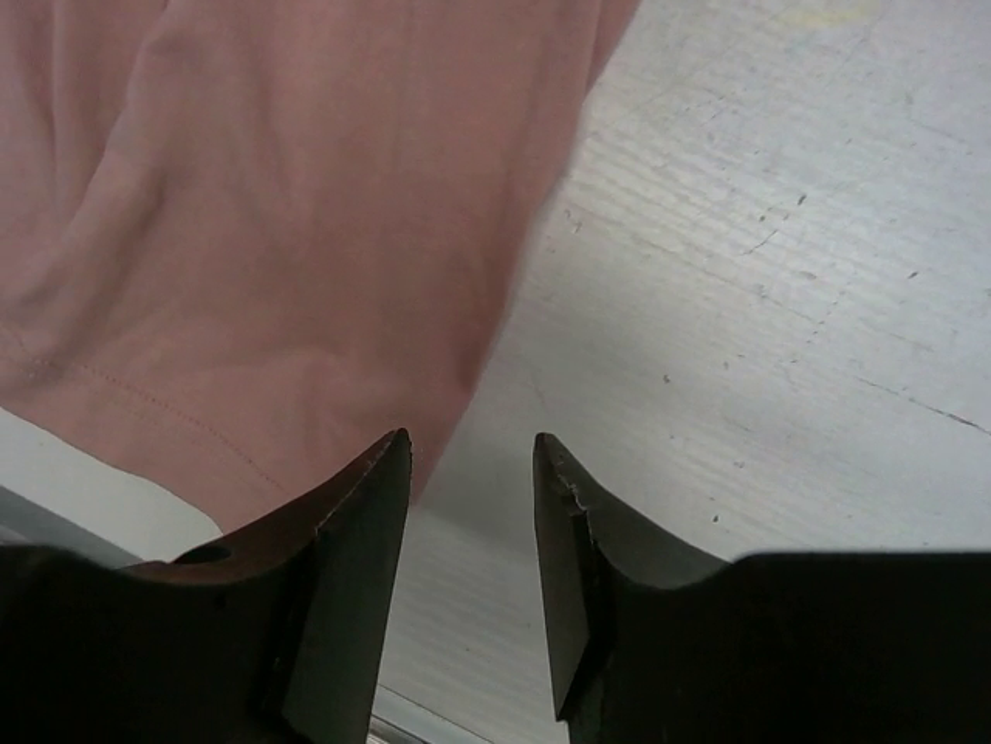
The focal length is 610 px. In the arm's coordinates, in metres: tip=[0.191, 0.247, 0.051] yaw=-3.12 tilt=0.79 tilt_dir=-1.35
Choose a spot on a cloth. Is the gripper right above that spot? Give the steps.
Cloth: at (270, 202)
Going straight down, the gripper lands at: (497, 423)
Offset right in the image ≈ -0.069 m
Offset up in the image ≈ 0.065 m
Image right, in the arm's axes = (cos(yaw), sin(yaw)) = (cos(-3.12), sin(-3.12)) = (-1.000, -0.022)
Image up, in the arm's axes = (-sin(yaw), cos(yaw)) = (0.022, -1.000)
Move = offset right * image right + offset up * image up = -0.069 * (-1.000, -0.022) + 0.065 * (0.022, -1.000) = (0.070, -0.063) m
Goal = tip + move = (0.191, 0.247) + (0.070, -0.063) = (0.261, 0.184) m
Length of the move = sqrt(0.070^2 + (-0.063)^2) = 0.094 m
Lined up (within 0.02 m)? 0.094 >= 0.02, so no
